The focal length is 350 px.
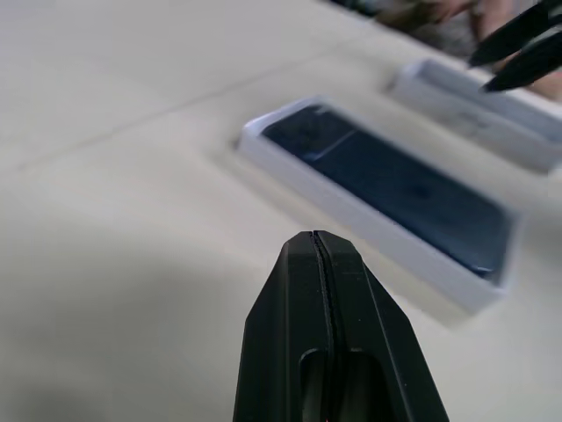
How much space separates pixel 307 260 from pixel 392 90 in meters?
0.384

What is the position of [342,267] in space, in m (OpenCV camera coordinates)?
(0.013, 0.011, 0.072)

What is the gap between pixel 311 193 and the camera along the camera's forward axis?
0.705 feet

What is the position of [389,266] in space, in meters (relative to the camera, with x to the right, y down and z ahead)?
(0.062, 0.031, 0.196)

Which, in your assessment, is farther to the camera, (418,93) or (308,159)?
(418,93)

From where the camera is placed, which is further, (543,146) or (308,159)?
(543,146)

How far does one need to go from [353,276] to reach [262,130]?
0.571 feet

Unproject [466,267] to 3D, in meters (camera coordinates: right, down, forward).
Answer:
(0.100, 0.030, 0.185)

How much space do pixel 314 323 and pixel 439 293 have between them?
15.8 cm

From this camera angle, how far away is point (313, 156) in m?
0.220

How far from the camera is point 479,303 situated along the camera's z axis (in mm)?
184

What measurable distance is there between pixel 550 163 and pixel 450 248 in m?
0.228

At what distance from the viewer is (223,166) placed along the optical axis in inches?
9.09

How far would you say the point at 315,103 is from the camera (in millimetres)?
276

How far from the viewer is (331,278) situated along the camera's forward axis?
0.225 ft

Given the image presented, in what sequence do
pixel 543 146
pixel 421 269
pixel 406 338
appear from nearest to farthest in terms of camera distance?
pixel 406 338 → pixel 421 269 → pixel 543 146

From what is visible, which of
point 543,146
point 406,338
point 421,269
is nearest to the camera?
point 406,338

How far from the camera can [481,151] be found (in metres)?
0.352

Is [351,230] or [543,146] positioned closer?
[351,230]

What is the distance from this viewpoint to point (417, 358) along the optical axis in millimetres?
59

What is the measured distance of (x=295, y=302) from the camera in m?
0.063

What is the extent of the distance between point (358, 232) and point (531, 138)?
0.249m

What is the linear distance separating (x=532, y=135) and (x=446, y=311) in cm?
25.4
